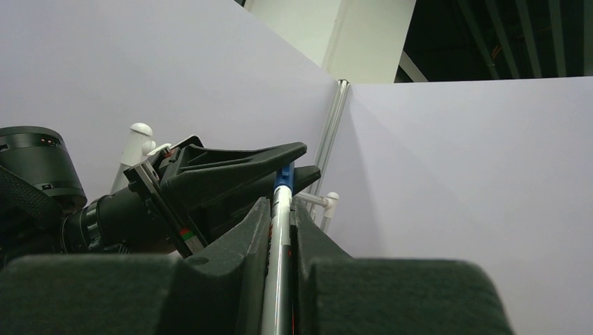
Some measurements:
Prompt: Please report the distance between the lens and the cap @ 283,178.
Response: Approx. 0.171m.

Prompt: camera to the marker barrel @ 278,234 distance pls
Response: Approx. 0.113m.

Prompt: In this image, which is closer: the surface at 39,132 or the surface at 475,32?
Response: The surface at 39,132.

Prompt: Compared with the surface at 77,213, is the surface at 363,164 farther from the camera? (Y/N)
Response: Y.

